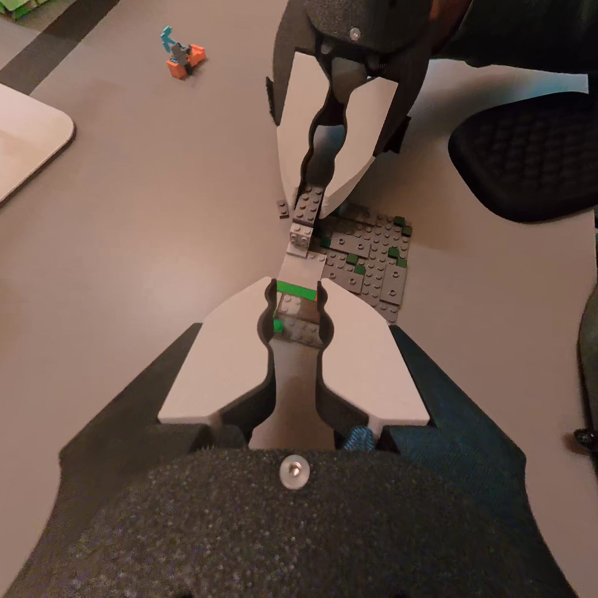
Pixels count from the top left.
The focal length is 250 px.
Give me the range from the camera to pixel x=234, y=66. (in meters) 0.280m
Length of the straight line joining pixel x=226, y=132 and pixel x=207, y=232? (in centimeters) 11.6cm
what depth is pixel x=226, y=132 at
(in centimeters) 25.0cm
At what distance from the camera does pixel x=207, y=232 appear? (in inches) 8.4in
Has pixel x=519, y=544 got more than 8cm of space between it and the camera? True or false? false
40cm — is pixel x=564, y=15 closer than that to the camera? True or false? true
